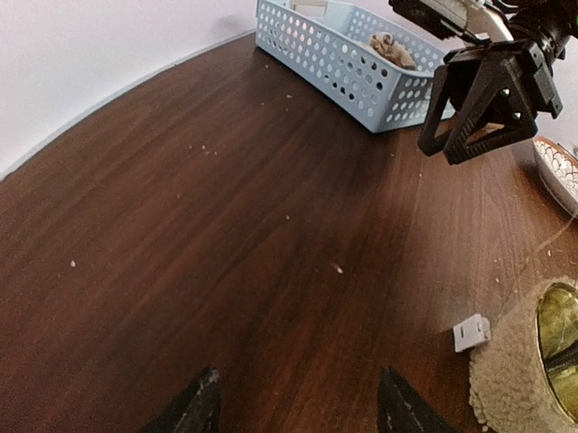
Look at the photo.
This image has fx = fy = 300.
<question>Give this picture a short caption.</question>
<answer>Tabletop with containers and robot gripper</answer>
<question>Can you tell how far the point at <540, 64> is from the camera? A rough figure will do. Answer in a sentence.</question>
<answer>In this image, the depth of the point at <540, 64> is roughly 146 mm.</answer>
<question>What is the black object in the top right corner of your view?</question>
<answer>A robotic gripper</answer>
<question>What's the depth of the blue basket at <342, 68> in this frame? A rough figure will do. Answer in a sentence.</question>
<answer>Relative to the camera, the blue basket at <342, 68> sits at a depth of 299 mm.</answer>
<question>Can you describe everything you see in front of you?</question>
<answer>I see a dark brown wood-grain surface, mostly bare, with a pale wall behind it. A light blue basket with round holes stands at the top with a few items inside, and a black robotic gripper reaches in at the top right. Along the right side are a beige, rough-textured container with a small white block beside it, and part of a whitish bowl-like object.</answer>
